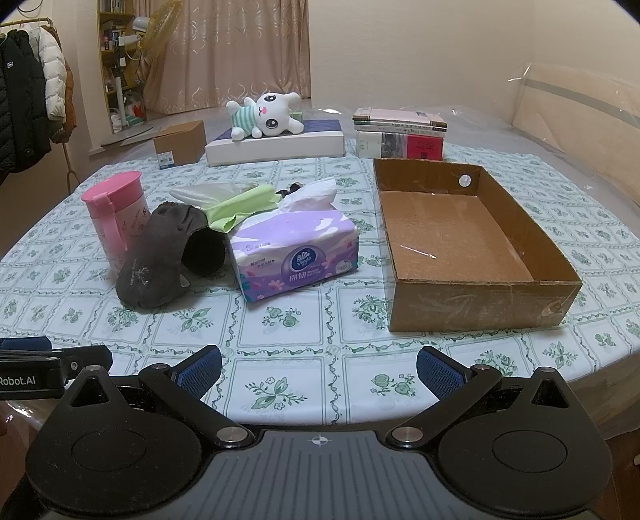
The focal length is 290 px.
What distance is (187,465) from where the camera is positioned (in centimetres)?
4.5

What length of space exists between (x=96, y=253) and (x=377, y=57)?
1473mm

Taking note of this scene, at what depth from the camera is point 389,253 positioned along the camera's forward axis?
277mm

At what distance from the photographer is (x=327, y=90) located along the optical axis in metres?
1.30

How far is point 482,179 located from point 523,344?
0.34 metres

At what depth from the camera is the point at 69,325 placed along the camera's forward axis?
0.944ft

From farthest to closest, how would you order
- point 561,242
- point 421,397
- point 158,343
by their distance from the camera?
point 561,242 → point 158,343 → point 421,397

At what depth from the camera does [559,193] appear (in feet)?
1.90

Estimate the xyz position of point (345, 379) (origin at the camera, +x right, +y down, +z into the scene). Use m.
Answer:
(0.023, 0.086, 0.242)

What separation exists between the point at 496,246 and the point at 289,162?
0.49 metres

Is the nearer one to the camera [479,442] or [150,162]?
[479,442]

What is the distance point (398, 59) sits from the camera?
1181mm

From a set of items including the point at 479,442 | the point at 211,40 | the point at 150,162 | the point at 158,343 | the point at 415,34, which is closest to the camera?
the point at 479,442

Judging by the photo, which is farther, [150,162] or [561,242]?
[150,162]

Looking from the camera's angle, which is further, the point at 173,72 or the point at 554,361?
the point at 173,72

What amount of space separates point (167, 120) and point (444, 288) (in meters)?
2.19

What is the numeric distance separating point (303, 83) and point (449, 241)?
193.9cm

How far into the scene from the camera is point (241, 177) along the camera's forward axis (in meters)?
0.62

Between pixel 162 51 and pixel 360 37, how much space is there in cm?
155.6

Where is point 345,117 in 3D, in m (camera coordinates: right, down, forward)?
(0.113, -0.672, 1.127)

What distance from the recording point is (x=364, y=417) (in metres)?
0.21

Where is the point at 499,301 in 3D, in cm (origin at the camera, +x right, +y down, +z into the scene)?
(16.6, 2.2, 23.9)

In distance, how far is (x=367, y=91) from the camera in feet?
4.26
